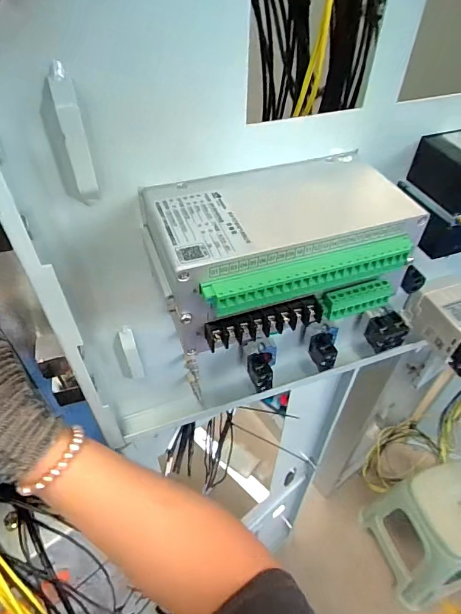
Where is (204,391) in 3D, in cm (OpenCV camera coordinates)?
(-2.7, 8.5, 41.1)

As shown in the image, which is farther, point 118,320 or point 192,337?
point 118,320

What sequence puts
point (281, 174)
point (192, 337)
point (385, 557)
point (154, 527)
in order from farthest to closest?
point (385, 557)
point (154, 527)
point (281, 174)
point (192, 337)

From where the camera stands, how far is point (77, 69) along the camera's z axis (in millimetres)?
190

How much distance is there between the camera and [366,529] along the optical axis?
2047mm

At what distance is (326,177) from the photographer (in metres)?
0.258

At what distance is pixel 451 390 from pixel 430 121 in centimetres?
162.3

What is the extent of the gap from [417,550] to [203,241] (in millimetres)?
2088

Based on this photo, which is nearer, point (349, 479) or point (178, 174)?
point (178, 174)

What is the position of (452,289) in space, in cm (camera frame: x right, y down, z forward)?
(22.8, -1.8, 42.0)

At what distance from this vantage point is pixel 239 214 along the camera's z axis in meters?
0.224

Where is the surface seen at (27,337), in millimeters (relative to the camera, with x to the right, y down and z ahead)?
(-150, 22, 300)

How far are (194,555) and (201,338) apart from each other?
0.177 metres

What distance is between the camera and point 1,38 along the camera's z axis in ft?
0.554

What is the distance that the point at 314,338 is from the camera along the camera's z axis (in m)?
0.386

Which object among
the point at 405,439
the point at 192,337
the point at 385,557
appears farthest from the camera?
the point at 405,439

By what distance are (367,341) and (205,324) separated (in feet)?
0.830

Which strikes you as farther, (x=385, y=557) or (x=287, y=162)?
(x=385, y=557)

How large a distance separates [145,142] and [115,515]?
0.789 feet

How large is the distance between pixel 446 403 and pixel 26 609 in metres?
1.721

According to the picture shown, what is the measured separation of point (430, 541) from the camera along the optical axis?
166.8 centimetres

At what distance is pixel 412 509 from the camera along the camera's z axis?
5.549ft

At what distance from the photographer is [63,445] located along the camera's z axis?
260 millimetres
